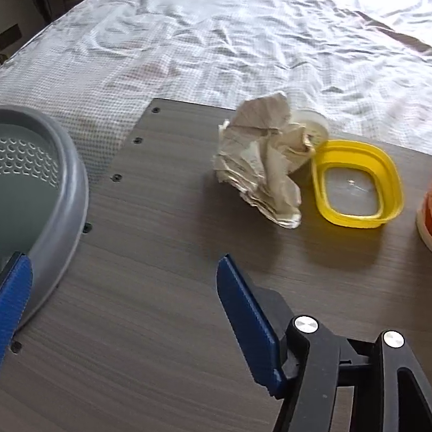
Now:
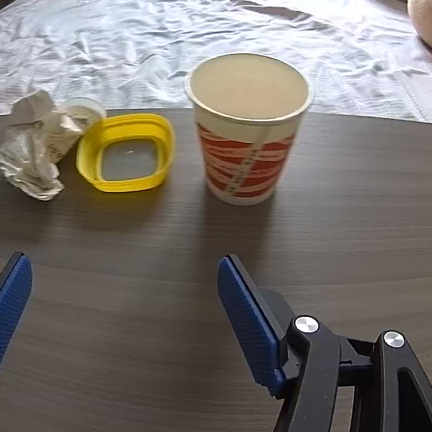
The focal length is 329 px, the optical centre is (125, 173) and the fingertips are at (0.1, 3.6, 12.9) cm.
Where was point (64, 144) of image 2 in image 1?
[295, 162]
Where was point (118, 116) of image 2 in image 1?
[342, 140]
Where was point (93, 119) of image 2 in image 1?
[320, 138]
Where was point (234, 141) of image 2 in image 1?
out of view
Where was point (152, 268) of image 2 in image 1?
[381, 314]
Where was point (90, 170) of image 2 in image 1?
[321, 197]
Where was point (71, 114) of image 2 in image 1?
[306, 129]
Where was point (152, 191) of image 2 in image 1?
[376, 230]
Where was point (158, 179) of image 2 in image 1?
[384, 220]
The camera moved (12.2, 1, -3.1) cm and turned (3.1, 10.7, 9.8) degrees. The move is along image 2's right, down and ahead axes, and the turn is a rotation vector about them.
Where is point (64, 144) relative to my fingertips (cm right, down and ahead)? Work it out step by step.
In image 1: (295, 162)
Lens distortion: too large to triangulate
Depth by eye ≈ 25.2 cm
Right of the camera = (x - centre x) * depth / focal length = (64 - 125) * 25.2 / 329 = -4.7 cm
Down from the camera = (y - centre y) * depth / focal length = (144 - 173) * 25.2 / 329 = -2.2 cm
Offset = (right, down, depth) - fingertips = (-4.7, -2.2, 25.2) - (0.1, 3.6, 12.9) = (-4.8, -5.8, 12.3) cm
If I closed now, would that point be between the fingertips? no
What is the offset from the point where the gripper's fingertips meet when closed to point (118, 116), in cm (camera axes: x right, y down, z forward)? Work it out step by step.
In image 1: (342, 140)
Lens distortion: too large to triangulate
Depth by eye ≈ 26.7 cm
Right of the camera = (x - centre x) * depth / focal length = (118 - 125) * 26.7 / 329 = -0.6 cm
Down from the camera = (y - centre y) * depth / focal length = (116 - 173) * 26.7 / 329 = -4.6 cm
Offset = (right, down, depth) - fingertips = (-0.6, -4.6, 26.7) - (0.1, 3.6, 12.9) = (-0.7, -8.2, 13.8) cm
If I closed now, would that point be between the fingertips? no
